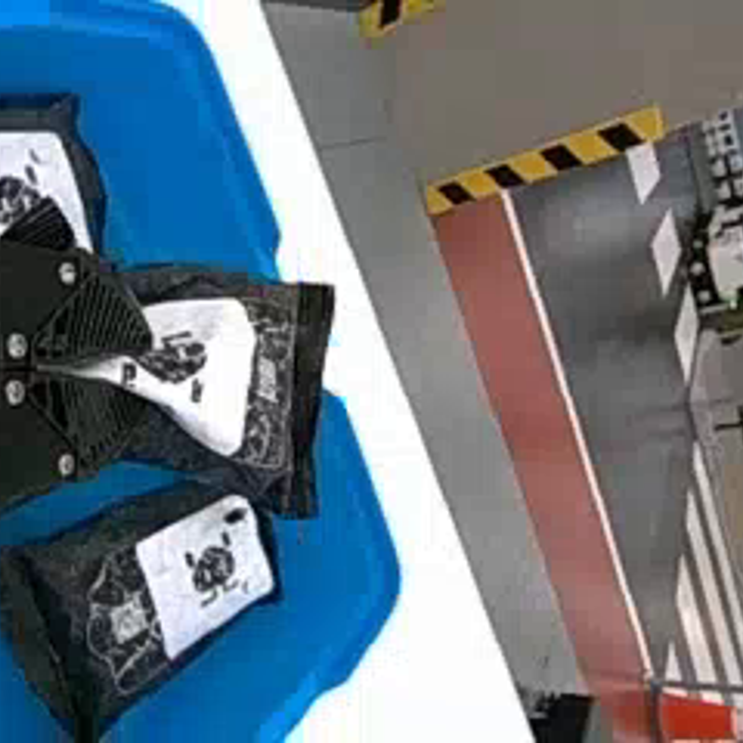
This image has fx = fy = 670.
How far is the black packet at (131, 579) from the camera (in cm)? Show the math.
Real span ≈ 7.7 cm
Opposite edges: (88, 523), (192, 658)
Span in pixels = sqrt((192 - 88)^2 + (658 - 523)^2) = 170 px
Distance from the camera = focal length * real span / span in pixels = 670 * 7.7 / 170 = 30.3 cm
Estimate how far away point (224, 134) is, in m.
0.322
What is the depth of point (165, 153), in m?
0.329
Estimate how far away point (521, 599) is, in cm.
246.3
